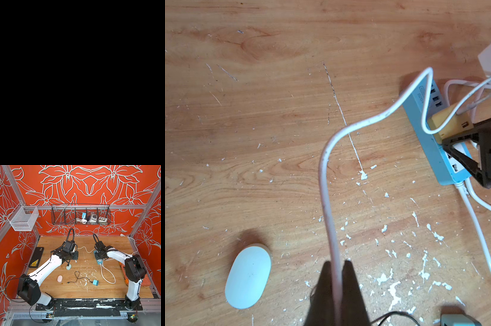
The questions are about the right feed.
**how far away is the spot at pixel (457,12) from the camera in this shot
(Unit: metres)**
about 0.385 metres

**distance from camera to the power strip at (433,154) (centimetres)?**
about 30.1 centimetres

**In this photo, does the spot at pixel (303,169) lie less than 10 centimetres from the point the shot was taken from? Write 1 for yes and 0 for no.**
0

